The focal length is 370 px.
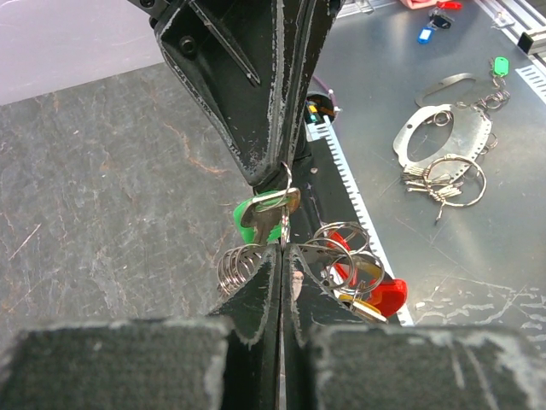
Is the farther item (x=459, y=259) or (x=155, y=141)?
(x=155, y=141)

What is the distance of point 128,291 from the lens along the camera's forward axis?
0.516 m

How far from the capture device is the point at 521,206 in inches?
19.04

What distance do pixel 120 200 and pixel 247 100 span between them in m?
0.525

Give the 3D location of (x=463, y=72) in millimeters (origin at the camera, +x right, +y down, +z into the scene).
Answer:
(337, -234, 635)

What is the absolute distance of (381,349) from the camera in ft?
0.105

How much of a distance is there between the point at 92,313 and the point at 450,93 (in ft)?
2.136

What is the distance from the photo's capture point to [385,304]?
0.541 feet

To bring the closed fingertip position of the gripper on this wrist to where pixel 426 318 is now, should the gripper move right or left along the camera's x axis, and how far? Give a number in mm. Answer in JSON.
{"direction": "right", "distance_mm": 179}

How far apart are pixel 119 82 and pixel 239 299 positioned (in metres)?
0.810

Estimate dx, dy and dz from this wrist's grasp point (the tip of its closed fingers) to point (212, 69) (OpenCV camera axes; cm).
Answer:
(-2.9, -7.6, 0.7)

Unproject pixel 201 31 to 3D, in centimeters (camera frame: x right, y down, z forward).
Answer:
(-3.0, -7.4, 15.8)

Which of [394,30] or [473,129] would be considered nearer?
[473,129]

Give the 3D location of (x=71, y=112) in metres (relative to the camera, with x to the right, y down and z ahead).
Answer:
(-0.405, -0.186, 0.754)

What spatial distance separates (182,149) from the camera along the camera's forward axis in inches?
25.50

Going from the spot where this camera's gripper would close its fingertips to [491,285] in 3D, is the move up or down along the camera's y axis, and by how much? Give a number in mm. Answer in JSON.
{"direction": "down", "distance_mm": 79}

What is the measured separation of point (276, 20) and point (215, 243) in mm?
431

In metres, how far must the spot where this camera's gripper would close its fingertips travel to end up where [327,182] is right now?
0.418

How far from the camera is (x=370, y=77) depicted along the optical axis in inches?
26.25

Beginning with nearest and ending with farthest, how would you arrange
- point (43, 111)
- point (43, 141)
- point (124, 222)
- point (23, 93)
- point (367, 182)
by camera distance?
point (367, 182) → point (124, 222) → point (43, 141) → point (43, 111) → point (23, 93)

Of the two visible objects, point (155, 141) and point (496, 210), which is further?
point (155, 141)

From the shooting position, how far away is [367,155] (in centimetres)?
57.2

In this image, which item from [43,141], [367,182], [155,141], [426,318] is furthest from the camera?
[43,141]

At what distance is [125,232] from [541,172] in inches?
24.25

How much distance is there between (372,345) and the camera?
3.2cm

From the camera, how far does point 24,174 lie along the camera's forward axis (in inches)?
26.68

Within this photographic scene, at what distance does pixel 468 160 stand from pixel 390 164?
0.110 meters
